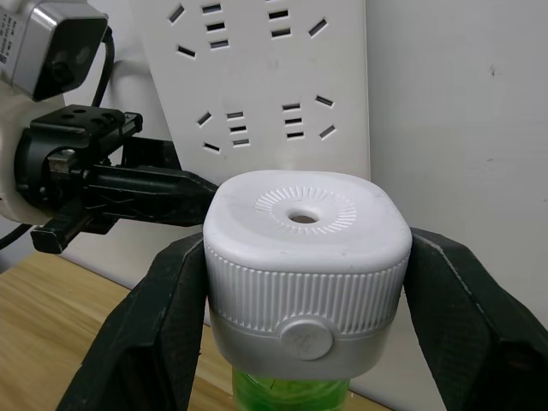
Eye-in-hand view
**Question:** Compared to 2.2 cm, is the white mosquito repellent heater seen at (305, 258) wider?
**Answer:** Yes

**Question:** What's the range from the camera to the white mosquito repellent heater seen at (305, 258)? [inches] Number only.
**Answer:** 3.0

